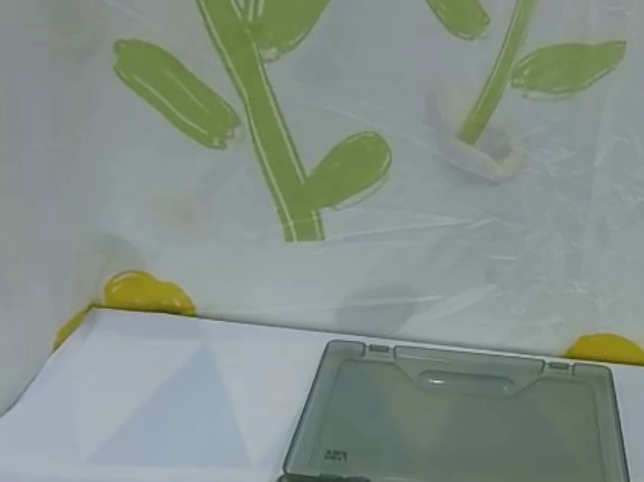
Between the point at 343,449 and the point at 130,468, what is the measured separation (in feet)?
0.618

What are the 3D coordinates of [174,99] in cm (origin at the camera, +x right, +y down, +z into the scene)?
(-12.5, -13.4, 68.8)

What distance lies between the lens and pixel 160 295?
2.721ft

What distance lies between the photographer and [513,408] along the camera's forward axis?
2.225 feet

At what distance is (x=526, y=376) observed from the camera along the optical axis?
27.76 inches

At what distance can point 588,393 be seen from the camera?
681mm

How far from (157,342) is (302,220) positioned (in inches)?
8.63

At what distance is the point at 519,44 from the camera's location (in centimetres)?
58.2

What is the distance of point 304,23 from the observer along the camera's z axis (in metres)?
0.616

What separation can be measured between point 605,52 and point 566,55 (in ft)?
0.100

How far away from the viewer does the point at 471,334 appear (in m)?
0.750

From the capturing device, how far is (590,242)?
66.0 cm

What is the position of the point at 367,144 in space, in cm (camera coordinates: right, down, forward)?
(4.3, -9.5, 66.9)

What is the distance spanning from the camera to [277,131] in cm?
67.4

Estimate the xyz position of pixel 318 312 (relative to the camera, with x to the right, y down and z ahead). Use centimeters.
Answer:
(-0.3, 8.9, 80.1)
